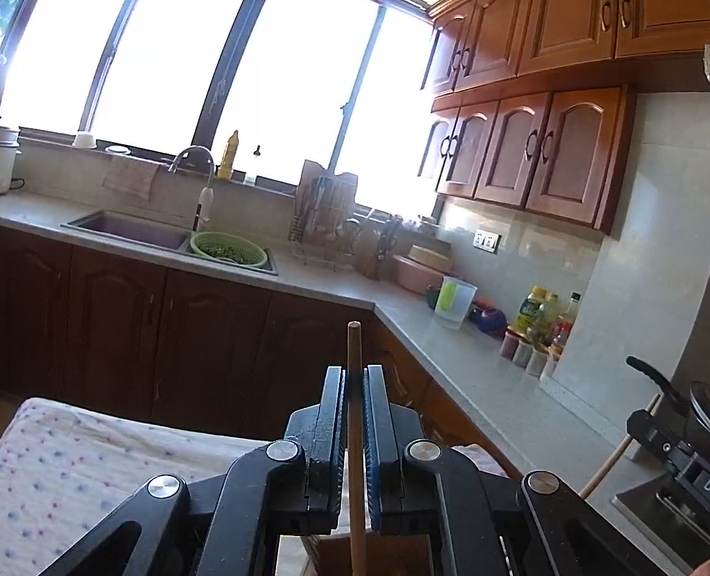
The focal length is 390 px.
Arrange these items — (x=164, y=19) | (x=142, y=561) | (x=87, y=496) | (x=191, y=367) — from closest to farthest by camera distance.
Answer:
1. (x=142, y=561)
2. (x=87, y=496)
3. (x=191, y=367)
4. (x=164, y=19)

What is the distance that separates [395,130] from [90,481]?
2028 mm

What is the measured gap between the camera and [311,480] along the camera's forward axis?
0.074 metres

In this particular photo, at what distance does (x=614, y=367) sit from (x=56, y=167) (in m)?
2.234

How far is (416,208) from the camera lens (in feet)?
6.889

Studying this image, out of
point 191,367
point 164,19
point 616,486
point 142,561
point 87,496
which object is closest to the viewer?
point 142,561

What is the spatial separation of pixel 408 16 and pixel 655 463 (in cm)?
229.0

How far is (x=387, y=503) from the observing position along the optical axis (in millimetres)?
68

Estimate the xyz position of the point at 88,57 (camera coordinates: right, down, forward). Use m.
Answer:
(-1.364, -1.176, 1.357)

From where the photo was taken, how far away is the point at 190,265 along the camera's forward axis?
1153 mm

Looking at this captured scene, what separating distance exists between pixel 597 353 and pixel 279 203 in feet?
4.623

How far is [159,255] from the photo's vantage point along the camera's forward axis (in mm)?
1111

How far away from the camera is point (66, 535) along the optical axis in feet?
0.818

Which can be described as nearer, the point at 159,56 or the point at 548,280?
the point at 548,280

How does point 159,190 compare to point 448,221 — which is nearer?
point 159,190

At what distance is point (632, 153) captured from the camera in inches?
31.11

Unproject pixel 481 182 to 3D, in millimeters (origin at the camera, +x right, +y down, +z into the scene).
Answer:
(472, -393, 1350)

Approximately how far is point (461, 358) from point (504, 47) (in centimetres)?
109.0

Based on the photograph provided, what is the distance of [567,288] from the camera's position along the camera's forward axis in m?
1.202

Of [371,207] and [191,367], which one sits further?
[371,207]

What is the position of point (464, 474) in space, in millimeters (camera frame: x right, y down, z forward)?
(23, 38, 71)

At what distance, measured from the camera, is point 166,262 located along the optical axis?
1124 mm

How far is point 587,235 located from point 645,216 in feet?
1.314
